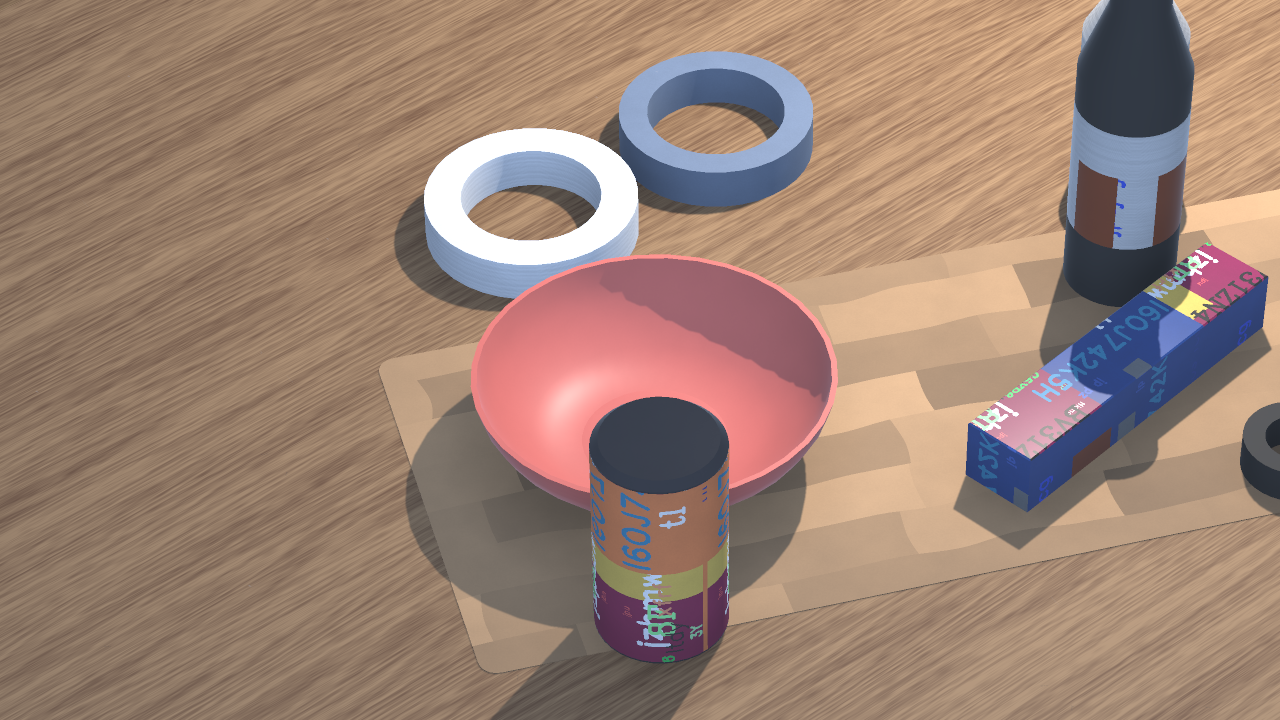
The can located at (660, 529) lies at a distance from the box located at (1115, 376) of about 0.29 metres.
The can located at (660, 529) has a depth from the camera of 1.97 metres.
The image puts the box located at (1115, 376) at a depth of 2.13 metres.
